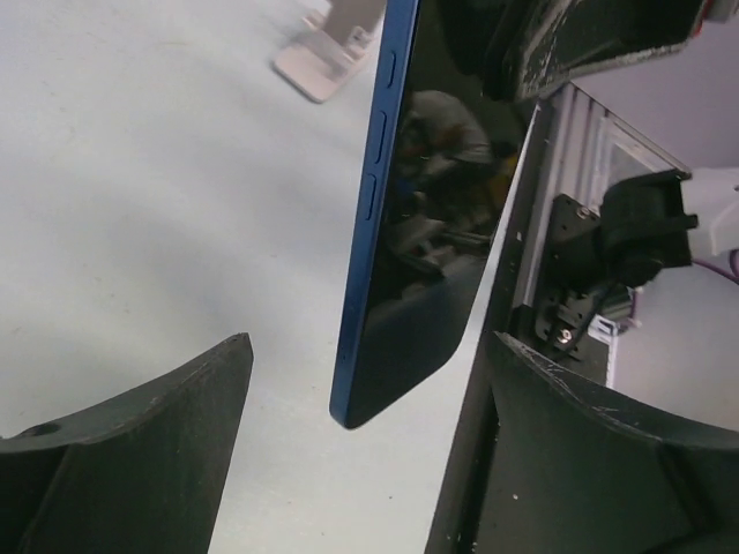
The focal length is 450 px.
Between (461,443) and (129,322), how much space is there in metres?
0.288

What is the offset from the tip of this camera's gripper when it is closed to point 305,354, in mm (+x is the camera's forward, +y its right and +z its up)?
(221, -54, -43)

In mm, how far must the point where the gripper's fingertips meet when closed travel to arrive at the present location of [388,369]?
14

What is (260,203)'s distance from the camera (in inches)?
15.72

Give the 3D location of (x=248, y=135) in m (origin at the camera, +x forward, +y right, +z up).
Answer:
(0.418, -0.116, 0.135)

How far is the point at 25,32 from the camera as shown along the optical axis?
1.208 ft

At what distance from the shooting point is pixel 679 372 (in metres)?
0.539

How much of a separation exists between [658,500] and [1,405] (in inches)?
14.09

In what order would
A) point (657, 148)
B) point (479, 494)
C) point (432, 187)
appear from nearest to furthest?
point (432, 187) → point (479, 494) → point (657, 148)

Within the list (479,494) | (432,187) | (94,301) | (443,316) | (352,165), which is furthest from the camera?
(352,165)

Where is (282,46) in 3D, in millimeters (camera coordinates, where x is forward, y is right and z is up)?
(467, -95, 244)

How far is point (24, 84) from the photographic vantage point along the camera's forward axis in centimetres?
35.4

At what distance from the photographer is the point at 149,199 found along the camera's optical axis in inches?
14.28

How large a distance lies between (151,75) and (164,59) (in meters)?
0.023

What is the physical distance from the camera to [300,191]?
0.419 meters

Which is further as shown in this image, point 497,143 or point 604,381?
point 604,381

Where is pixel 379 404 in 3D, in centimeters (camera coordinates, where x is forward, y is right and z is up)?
(15.7, 0.2, -4.3)

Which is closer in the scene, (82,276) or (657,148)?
(82,276)

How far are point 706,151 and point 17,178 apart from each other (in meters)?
0.840

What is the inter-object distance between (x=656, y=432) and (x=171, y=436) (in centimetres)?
8.7

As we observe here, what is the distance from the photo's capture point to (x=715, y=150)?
2.172 ft

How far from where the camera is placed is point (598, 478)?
0.247ft

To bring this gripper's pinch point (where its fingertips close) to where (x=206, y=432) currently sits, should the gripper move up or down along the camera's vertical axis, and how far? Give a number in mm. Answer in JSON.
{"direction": "down", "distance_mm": 19}

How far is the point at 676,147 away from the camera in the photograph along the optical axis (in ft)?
2.215

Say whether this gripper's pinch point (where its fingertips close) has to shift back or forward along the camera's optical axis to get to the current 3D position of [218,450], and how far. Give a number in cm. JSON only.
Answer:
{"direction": "back", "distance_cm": 3.2}

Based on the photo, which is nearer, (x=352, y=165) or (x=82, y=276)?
(x=82, y=276)

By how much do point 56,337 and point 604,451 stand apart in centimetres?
34.7
